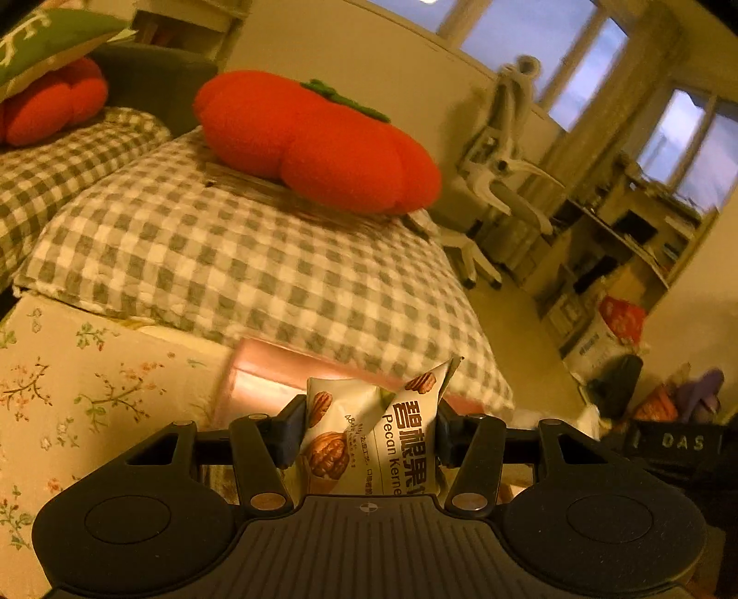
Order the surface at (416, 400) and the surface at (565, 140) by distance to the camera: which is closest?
The surface at (416, 400), I think.
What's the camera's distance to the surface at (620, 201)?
The surface at (620, 201) sits about 182cm away.
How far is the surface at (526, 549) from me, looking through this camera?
That's 4cm.
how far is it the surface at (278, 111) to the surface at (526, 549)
About 40cm, straight-line.
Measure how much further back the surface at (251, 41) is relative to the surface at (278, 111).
The surface at (251, 41) is 106cm farther back.
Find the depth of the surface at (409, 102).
It's 170cm away.
